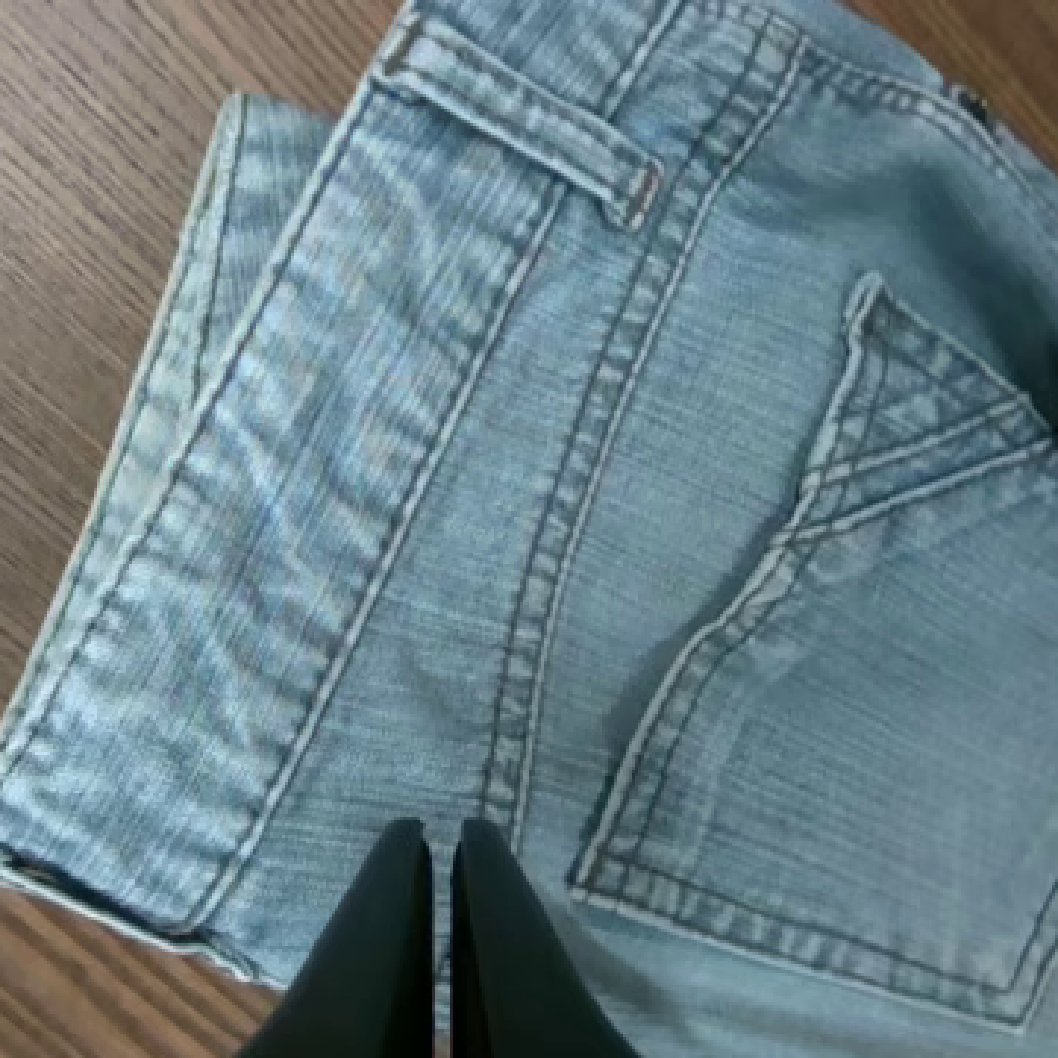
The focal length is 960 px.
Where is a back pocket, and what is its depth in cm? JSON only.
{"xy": [877, 792], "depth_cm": 19.7}
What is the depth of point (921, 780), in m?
0.20
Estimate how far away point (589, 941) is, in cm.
17.5
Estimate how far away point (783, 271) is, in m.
0.17
